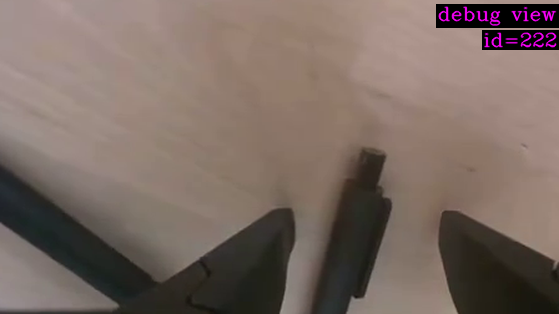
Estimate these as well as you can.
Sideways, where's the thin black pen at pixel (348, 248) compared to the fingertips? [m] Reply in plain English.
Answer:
I'd say 0.006 meters to the left.
